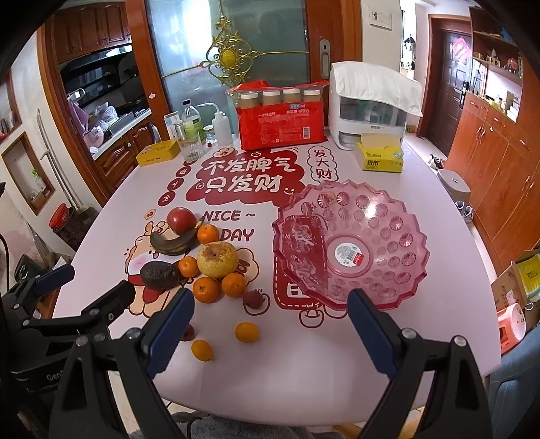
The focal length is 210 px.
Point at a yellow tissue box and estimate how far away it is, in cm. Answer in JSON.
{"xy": [379, 151], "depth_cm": 50.1}
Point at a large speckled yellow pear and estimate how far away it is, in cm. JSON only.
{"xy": [218, 258], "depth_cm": 32.4}
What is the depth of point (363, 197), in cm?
39.3
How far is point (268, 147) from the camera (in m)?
0.645
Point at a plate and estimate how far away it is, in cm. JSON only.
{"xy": [344, 236], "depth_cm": 39.3}
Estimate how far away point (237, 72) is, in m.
0.594
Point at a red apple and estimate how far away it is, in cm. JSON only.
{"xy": [181, 218], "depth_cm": 39.7}
